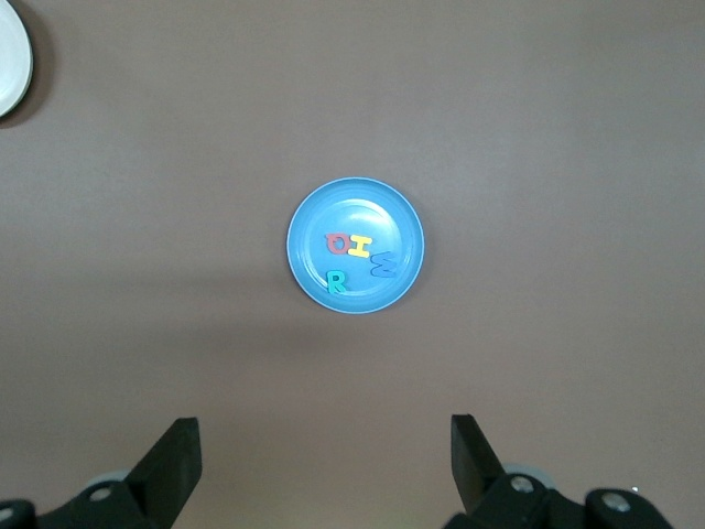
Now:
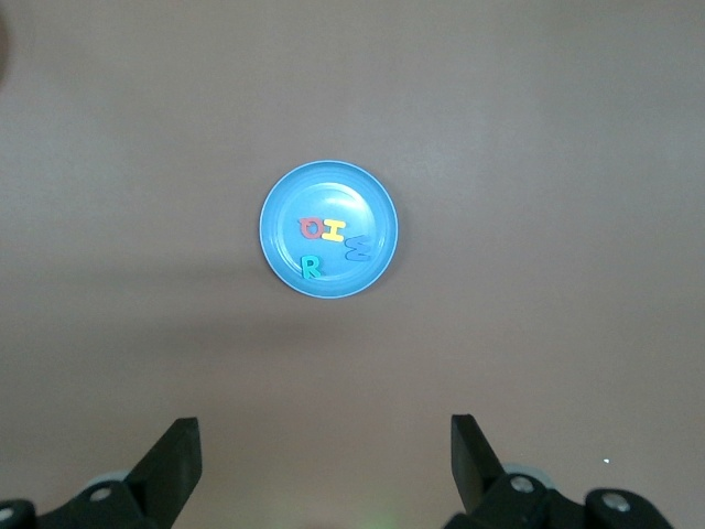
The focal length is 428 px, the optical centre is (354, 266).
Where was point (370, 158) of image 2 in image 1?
[398, 175]
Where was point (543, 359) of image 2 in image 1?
[569, 381]
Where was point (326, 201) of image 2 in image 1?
[353, 217]
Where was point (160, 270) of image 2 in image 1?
[188, 281]
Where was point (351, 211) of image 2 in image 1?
[378, 227]
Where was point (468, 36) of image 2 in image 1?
[498, 57]
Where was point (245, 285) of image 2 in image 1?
[270, 299]
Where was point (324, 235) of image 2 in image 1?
[350, 250]
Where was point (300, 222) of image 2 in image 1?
[327, 237]
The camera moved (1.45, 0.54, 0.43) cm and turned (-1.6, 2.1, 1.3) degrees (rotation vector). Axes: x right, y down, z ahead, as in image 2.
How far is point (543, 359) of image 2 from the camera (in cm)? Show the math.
Match in image 1: (569, 381)
Lens distortion: small
Without the rotation = (569, 381) rotated by (1.6, -2.1, -1.3) degrees = (551, 362)
Parallax in x = 551 − 543 = 8 px, too small to triangulate
Depth ≈ 67.3 cm
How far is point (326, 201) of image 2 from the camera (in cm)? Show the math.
Match in image 1: (353, 217)
Lens distortion: small
Without the rotation = (353, 217) rotated by (1.6, -2.1, -1.3) degrees = (336, 205)
Parallax in x = 336 − 326 = 10 px
Pixels from centre = 336 − 354 = -18 px
Depth = (focal length × move right − pixels from centre × move ahead) ÷ parallax = (428 × 1.45 − (-18) × 0.43) ÷ 10 = (620.6 − (-7.74)) ÷ 10 = 628.34 ÷ 10 = 62.8 cm
